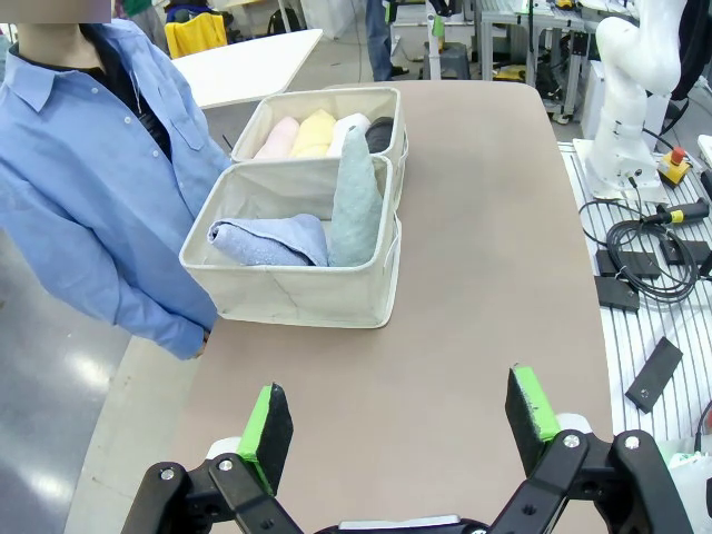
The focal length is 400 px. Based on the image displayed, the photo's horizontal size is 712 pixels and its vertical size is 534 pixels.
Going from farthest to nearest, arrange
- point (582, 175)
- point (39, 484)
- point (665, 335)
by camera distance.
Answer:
point (39, 484)
point (582, 175)
point (665, 335)

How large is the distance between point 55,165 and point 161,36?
318.4 cm

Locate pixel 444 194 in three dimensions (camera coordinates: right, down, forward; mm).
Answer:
(164, -143, 713)

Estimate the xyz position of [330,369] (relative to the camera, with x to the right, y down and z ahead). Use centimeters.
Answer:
(-3.2, 13.4, 54.4)

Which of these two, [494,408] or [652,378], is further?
[652,378]

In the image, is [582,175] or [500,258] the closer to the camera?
[500,258]

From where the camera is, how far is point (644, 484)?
0.063m

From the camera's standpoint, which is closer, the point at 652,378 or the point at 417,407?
the point at 417,407

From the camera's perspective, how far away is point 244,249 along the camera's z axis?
48.2 centimetres

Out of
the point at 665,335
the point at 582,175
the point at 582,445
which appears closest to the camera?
the point at 582,445

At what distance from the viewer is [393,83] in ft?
3.277

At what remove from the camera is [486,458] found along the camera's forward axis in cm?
43.9

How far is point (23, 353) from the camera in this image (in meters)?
1.746

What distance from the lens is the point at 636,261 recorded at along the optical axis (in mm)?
707

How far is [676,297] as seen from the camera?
0.628 meters

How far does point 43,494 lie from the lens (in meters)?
1.248

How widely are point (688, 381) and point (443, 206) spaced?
0.585 metres

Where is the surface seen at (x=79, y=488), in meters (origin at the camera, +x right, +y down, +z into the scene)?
(-1.173, 0.924, 1.252)

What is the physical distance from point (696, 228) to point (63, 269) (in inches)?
52.44

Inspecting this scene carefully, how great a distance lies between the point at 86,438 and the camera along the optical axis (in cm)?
140.7

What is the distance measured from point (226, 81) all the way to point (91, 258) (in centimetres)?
94.4

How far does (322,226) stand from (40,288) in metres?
2.383

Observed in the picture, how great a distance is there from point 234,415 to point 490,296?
40.6cm
